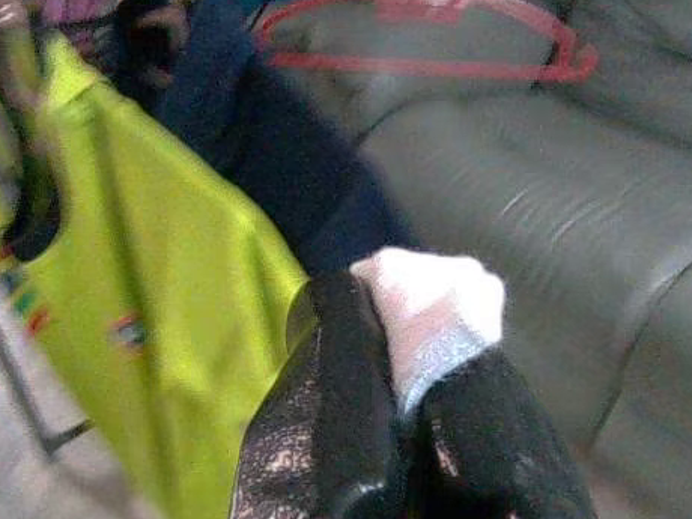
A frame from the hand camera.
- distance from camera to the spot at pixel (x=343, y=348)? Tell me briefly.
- That's 6.8 cm.
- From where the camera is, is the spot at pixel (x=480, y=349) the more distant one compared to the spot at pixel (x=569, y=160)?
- No.
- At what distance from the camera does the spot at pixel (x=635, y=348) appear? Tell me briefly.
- I'd say 76.0 cm.
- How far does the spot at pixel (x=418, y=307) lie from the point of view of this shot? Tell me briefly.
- Depth: 7.2 cm.
